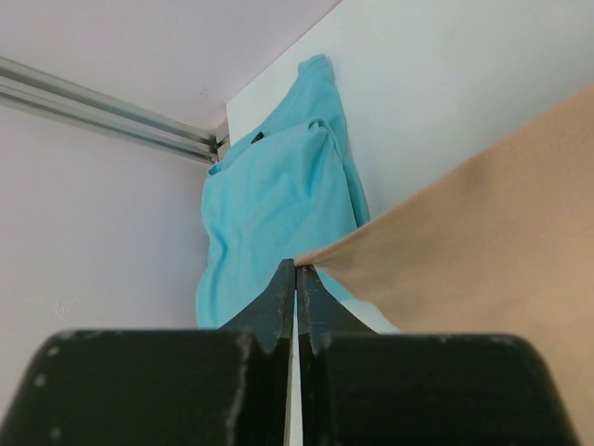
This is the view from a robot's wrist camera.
Which sits further from the lens, the surface at x=145, y=242 or the table at x=445, y=84? Answer: surface at x=145, y=242
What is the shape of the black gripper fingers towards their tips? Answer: Tapered to a narrow point
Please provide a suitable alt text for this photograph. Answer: A black gripper reaches over a white surface on which turquoise and tan fabric-like items lie.
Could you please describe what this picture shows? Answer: The picture shows a black two-fingered gripper in the foreground, with a crumpled turquoise cloth and a smooth tan, fabric-like item on a white surface, and a pale area crossed by a grey rail-like strip to the left.
